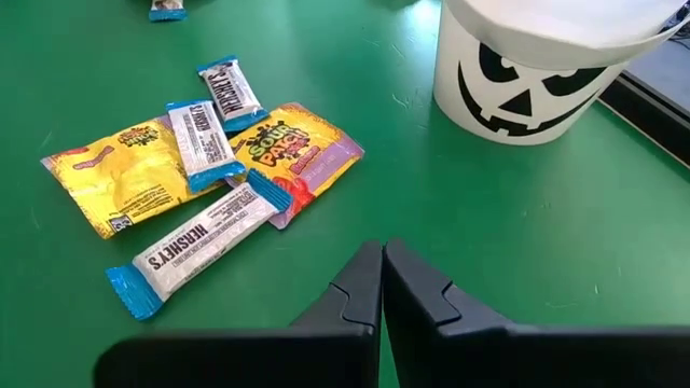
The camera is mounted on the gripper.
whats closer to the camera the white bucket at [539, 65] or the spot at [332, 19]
the white bucket at [539, 65]
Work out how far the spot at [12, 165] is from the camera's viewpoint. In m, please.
0.216 metres
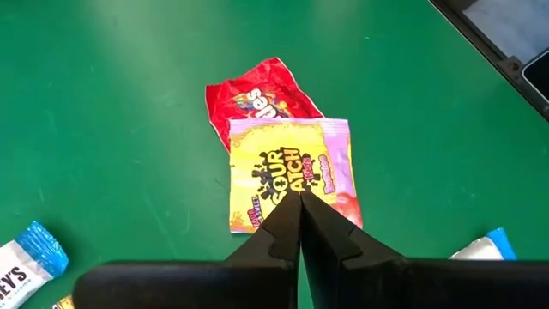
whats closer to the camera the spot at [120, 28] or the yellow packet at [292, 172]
the yellow packet at [292, 172]
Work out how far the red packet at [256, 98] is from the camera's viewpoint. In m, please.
0.196 metres
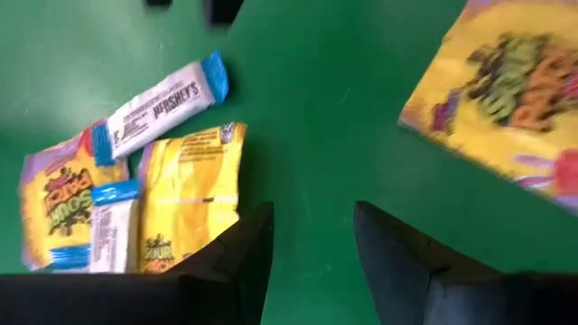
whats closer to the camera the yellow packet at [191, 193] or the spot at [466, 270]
the spot at [466, 270]
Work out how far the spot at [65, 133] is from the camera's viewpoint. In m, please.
0.198 metres
